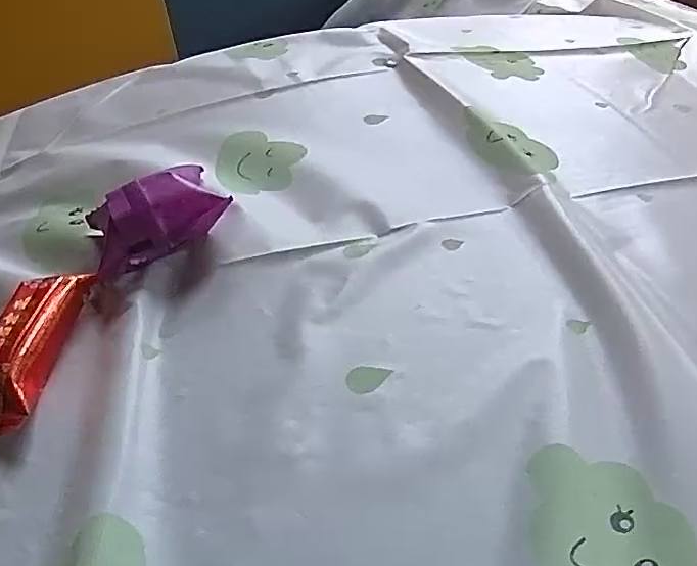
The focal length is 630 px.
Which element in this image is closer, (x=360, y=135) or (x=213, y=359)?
(x=213, y=359)

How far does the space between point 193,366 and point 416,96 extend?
215 mm

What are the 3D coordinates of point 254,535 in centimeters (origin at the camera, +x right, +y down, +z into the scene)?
(-2.3, 6.2, 14.4)

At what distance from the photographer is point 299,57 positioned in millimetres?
407

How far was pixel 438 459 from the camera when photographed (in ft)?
0.518

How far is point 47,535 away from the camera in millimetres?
147

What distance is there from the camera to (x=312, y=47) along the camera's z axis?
0.420 meters

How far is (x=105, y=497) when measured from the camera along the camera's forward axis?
15.5 cm

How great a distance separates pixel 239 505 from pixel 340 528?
28mm

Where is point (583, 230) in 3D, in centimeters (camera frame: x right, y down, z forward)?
(9.1, -2.4, 23.4)

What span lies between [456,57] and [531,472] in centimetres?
30.2

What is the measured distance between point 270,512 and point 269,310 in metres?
0.080

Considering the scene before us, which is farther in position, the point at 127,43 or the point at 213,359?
the point at 127,43

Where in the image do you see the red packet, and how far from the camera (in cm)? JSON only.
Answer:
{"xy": [19, 360], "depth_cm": 18.6}

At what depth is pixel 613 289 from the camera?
0.206 m

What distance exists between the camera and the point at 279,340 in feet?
0.654

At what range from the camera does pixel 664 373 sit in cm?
17.5

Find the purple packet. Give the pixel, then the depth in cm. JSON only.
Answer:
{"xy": [157, 222], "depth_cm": 22.8}

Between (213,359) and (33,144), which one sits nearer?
(213,359)
